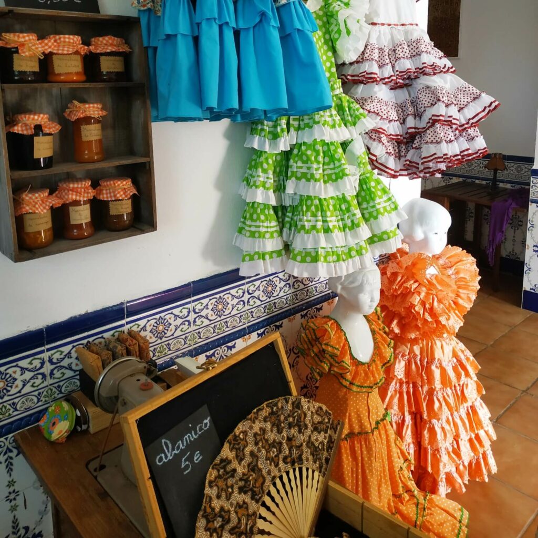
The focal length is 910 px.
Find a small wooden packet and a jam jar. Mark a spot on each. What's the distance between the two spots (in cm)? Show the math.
Small wooden packet: pixel (141, 344), depth ≈ 199.2 cm
Jam jar: pixel (34, 217), depth ≈ 174.8 cm
Offset in the image plane ≈ 31.7 cm
Depth offset = 199.2 - 174.8 = 24.4 cm
Straight-line distance = sqrt(offset in the image plane^2 + depth offset^2) = sqrt(31.7^2 + 24.4^2) = 40.0 cm
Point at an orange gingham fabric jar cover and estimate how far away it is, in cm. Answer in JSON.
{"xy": [30, 122], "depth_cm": 171.2}
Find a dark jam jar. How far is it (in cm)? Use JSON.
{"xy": [31, 141], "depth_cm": 171.3}
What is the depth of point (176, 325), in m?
2.176
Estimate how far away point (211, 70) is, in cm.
184.3
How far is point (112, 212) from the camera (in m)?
1.879
